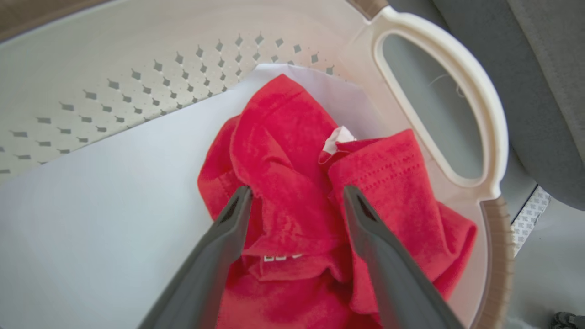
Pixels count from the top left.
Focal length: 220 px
The range offset of the spot at pixel 132,118 beyond the spot at pixel 371,23 is 4cm.
Of the spot at pixel 198,235 and the red garment near 292,183, the shallower in depth is the red garment near 292,183.
From the viewpoint of this photo, the spot at pixel 215,113 is 18cm away.
From the viewpoint of this photo, the spot at pixel 534,156 is 28cm away.
The spot at pixel 98,162 sits 15cm from the camera.
In the real scene, the spot at pixel 137,225 and the spot at pixel 371,23 are separated by 19cm, point to point.
